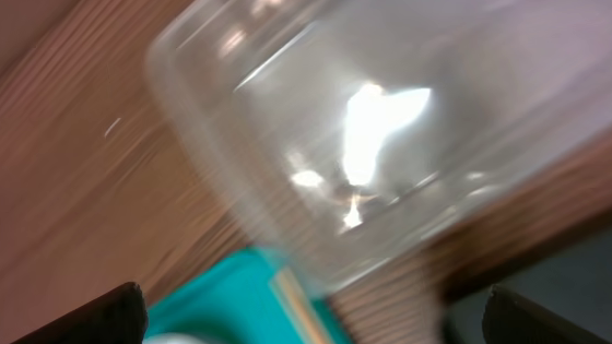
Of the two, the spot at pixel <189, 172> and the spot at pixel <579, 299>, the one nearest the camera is the spot at pixel <579, 299>.
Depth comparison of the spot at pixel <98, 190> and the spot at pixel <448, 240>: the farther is the spot at pixel <98, 190>.
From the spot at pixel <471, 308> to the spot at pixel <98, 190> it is 0.359 m.
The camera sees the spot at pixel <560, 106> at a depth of 0.259 m.
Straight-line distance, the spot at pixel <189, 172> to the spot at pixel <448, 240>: 0.235 m.
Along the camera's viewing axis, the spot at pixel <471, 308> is 0.279 m out.
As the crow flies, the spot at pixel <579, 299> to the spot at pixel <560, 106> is 0.147 m.
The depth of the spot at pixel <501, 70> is 0.265 m.
